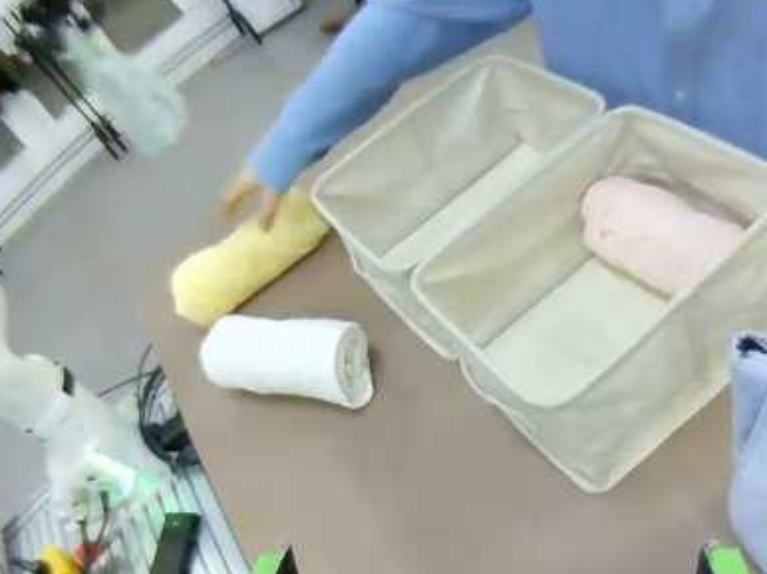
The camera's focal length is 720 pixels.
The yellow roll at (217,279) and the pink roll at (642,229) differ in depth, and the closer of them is the pink roll.
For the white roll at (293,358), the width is 79 mm.
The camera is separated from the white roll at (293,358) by 736 mm.
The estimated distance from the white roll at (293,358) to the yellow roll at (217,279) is 236 mm.
